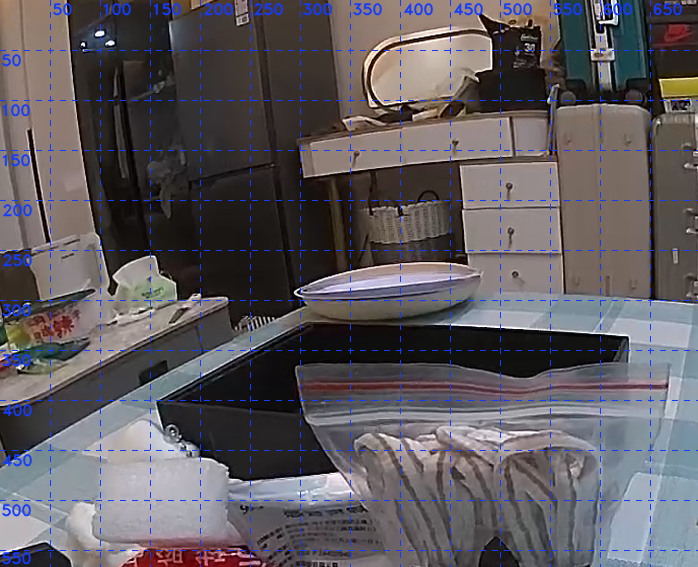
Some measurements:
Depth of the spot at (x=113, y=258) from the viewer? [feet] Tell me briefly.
Close to 10.7 feet.
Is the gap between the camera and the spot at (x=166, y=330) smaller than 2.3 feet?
no
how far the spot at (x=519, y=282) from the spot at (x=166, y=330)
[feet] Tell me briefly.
Estimated: 4.3 feet.
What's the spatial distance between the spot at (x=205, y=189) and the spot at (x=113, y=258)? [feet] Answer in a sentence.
I get 3.0 feet.
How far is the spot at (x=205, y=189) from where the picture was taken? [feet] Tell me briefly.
8.8 feet.
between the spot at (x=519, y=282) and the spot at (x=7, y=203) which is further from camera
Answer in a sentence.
That would be the spot at (x=7, y=203).
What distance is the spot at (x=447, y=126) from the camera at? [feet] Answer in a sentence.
I'd say 6.9 feet.
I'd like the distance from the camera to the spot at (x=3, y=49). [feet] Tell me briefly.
Estimated at 10.4 feet.
